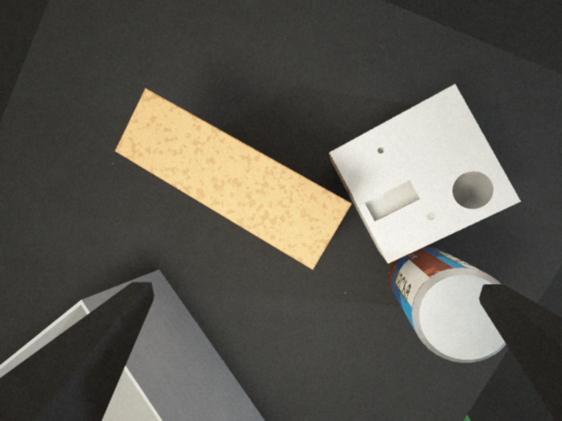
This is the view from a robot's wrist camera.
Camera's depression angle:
80°
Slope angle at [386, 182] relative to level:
0°
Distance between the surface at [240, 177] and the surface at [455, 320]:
17.7 centimeters
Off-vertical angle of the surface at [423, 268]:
0°
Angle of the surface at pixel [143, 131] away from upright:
90°
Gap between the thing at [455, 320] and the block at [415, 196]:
1.0 centimeters
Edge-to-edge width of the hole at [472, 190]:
3.0 centimeters
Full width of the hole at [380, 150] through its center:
0.6 centimeters
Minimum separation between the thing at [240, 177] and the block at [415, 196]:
0.5 centimeters
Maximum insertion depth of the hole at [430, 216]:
0.3 centimeters
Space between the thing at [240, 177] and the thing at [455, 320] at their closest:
7.1 centimeters
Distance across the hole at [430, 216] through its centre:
0.6 centimeters
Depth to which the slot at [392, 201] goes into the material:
1.3 centimeters
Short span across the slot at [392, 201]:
1.8 centimeters
